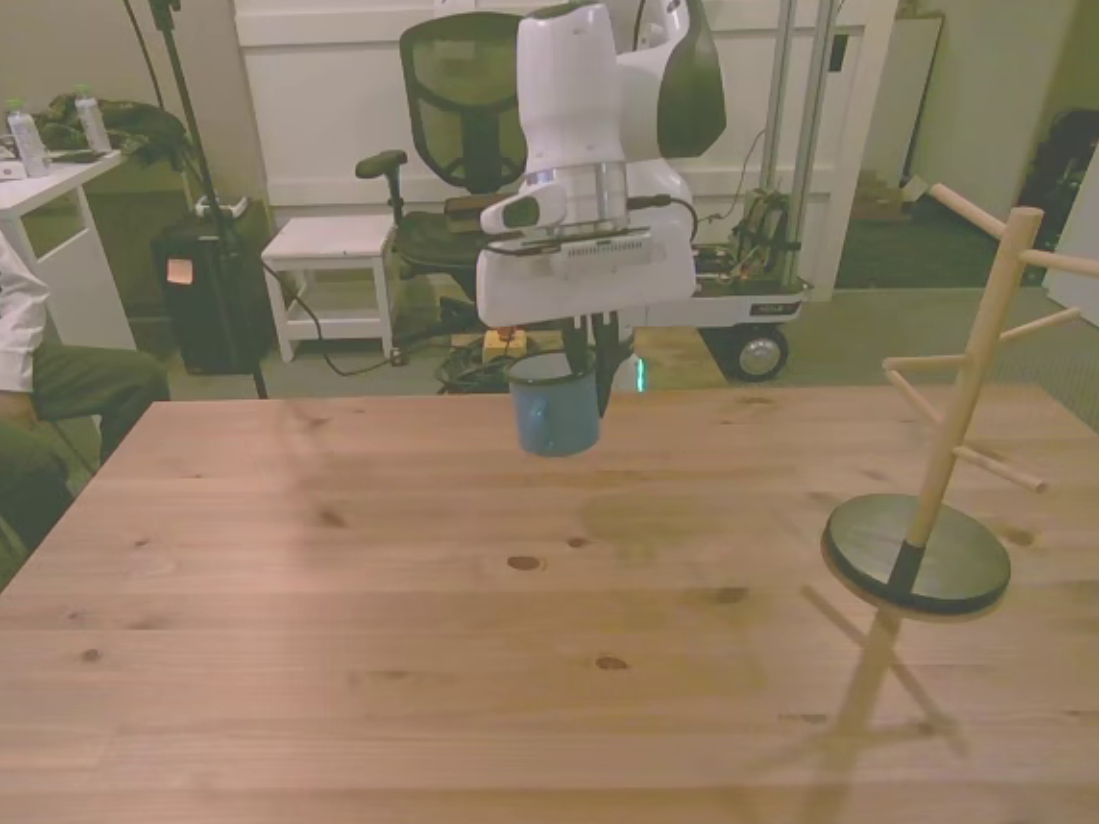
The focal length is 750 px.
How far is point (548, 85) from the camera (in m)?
0.608
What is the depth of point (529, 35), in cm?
61.0
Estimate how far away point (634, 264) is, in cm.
67.5
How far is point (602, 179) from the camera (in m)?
0.628
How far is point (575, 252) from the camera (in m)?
0.668
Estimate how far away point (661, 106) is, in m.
0.663
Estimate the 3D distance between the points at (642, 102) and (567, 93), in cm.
9.7
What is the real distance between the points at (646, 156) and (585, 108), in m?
0.120
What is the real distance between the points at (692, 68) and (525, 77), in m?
0.150
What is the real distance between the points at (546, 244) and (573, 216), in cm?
3.4
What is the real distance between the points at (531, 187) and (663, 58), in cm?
16.7
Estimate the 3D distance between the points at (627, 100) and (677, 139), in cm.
5.6
